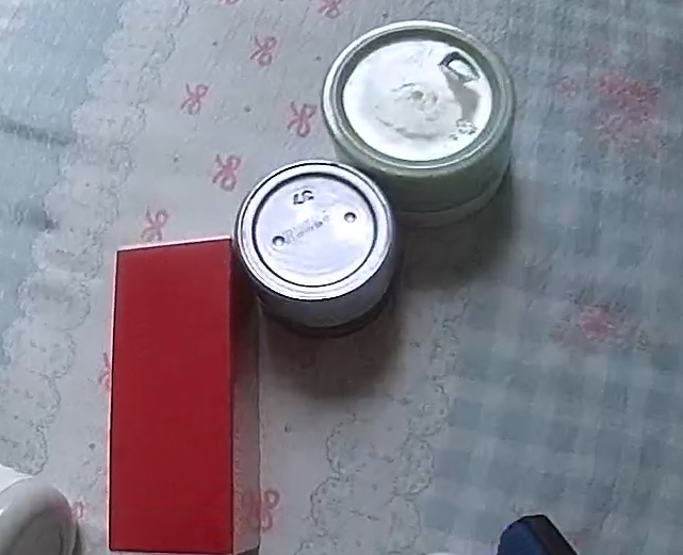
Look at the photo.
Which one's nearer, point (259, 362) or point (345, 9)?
Point (259, 362).
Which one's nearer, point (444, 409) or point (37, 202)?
Point (444, 409).
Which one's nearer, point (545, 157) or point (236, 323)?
Point (236, 323).
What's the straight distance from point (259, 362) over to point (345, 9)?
164 millimeters.
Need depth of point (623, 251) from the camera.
236 millimeters.
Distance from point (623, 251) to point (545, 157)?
48 millimeters.
